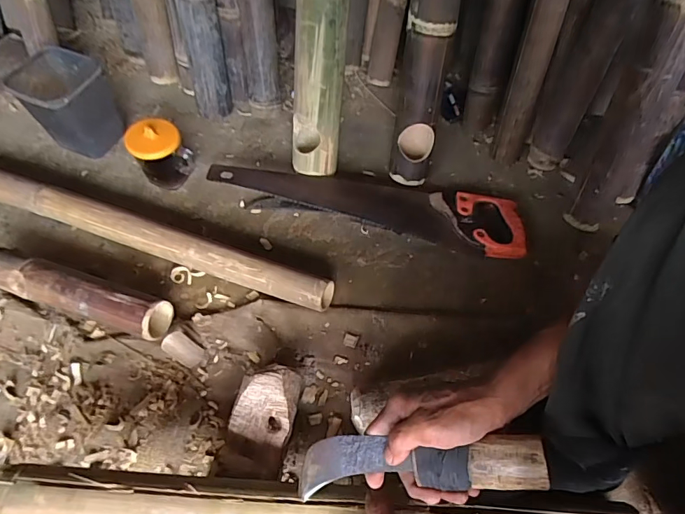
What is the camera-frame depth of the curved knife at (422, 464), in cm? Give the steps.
Edge pixels: (301, 469), (545, 458)
Real size across the line of sight ≈ 22.4 cm
Size in the image = √((545 − 301)² + (469 − 458)²) = 244 px
Focal length ≈ 450 px
Distance = focal length × real size ÷ size in the image = 450 × 22.4 ÷ 244 = 41.3 cm
